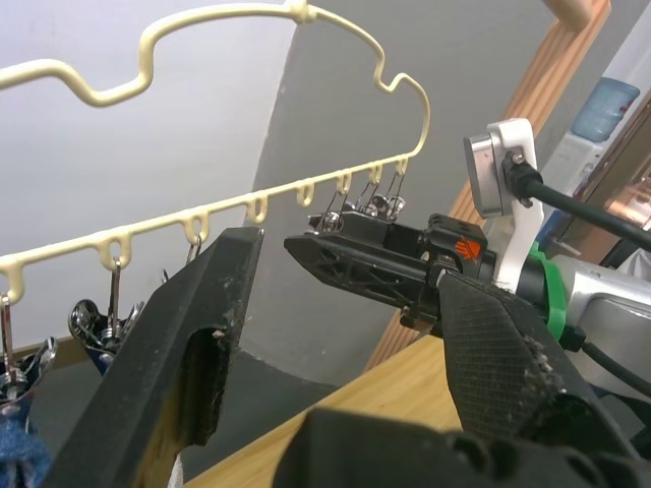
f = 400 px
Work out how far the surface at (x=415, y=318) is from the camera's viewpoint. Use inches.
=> 8.0
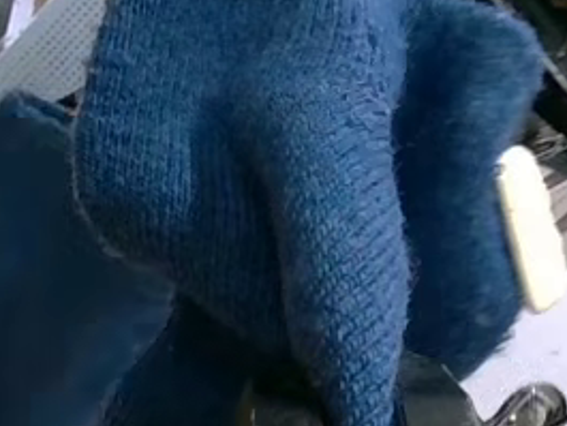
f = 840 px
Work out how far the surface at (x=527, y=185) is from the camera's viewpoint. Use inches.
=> 4.5
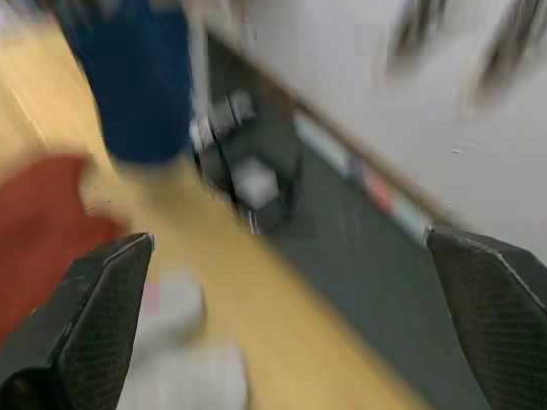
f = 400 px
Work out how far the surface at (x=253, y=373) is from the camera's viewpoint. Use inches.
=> 10.5
